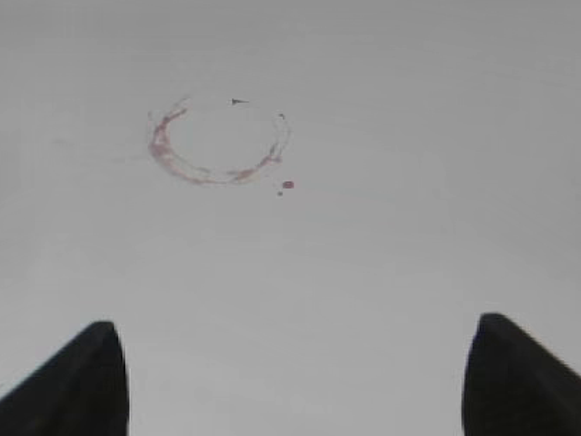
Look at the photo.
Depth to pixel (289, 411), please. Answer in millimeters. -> 337 mm
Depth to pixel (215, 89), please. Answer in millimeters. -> 486 mm
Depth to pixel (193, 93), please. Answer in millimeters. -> 482 mm
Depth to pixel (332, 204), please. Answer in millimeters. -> 423 mm
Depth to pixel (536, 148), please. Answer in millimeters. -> 465 mm
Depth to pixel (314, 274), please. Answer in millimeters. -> 389 mm
